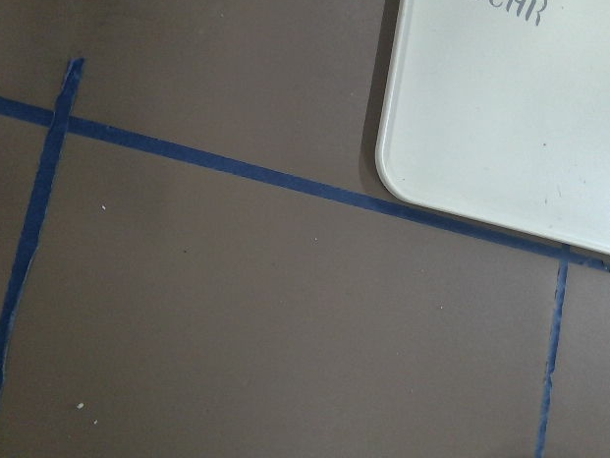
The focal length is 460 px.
Which is closer: the spot at (69, 208), the spot at (565, 174)? The spot at (69, 208).
From the camera, how far is the spot at (389, 46)? Approx. 343 millimeters.
please estimate depth for the spot at (540, 411) Approx. 382 millimeters.
